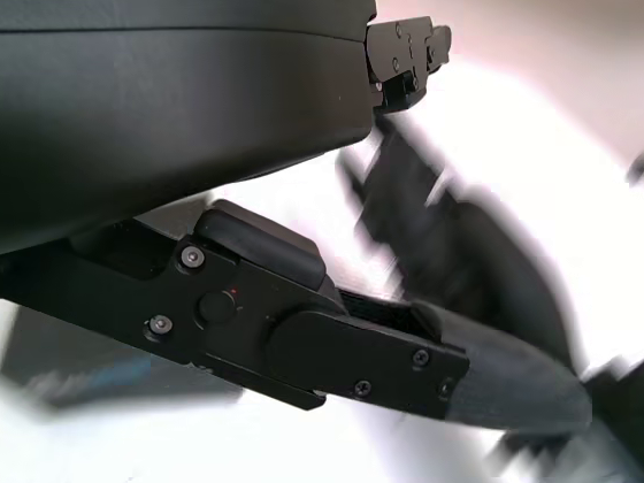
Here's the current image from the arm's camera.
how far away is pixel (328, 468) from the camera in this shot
23.8 cm

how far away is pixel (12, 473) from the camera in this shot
19.1 cm

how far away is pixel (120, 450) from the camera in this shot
20.9 cm

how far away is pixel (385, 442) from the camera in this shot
25.5 cm

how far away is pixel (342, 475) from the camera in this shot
23.8 cm

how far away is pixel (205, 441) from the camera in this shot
22.3 cm

